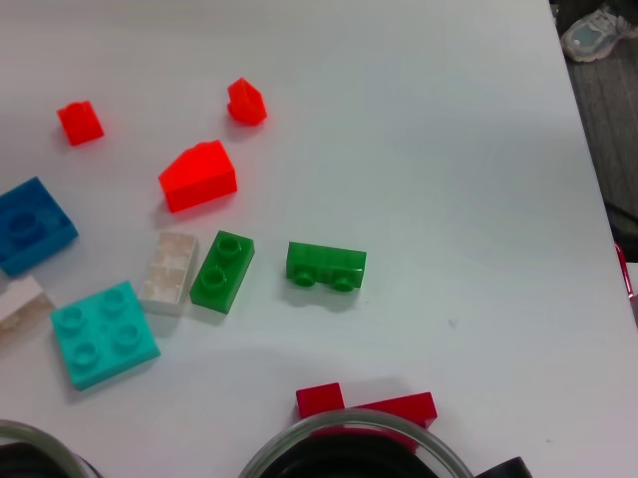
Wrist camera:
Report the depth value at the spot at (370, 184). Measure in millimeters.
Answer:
~278 mm
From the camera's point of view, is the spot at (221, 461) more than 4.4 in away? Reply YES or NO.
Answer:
YES
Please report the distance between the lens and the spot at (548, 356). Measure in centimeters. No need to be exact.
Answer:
~24 cm
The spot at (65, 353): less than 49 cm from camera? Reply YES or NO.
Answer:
YES
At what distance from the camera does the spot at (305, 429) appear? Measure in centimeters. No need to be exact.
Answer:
~19 cm
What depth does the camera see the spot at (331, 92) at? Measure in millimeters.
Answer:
~306 mm
